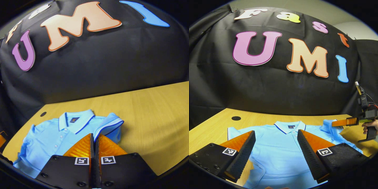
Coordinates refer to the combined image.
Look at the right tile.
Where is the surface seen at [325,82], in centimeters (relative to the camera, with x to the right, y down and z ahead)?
(31.4, -9.8, 56.9)

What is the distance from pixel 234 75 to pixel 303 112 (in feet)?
1.79

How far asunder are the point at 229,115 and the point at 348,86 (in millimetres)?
963

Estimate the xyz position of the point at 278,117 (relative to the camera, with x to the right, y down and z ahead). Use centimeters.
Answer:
(-3.2, 16.8, 52.9)

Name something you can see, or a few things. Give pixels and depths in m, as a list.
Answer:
- light blue polo shirt (277,149): 0.212 m
- wooden table (214,128): 0.232 m

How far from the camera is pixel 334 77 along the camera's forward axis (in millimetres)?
575

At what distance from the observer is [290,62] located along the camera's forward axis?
1.663 feet

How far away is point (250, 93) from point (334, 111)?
2.227ft

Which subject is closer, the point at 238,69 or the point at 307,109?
the point at 238,69

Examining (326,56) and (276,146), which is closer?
(276,146)

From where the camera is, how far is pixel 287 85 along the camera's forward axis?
529 millimetres

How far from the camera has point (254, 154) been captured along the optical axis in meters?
0.17

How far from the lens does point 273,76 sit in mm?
505

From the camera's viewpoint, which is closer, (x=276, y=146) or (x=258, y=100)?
(x=276, y=146)

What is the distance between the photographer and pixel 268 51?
465 mm

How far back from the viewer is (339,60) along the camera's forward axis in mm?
572

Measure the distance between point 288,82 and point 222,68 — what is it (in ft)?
1.49

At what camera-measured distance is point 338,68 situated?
0.58 metres
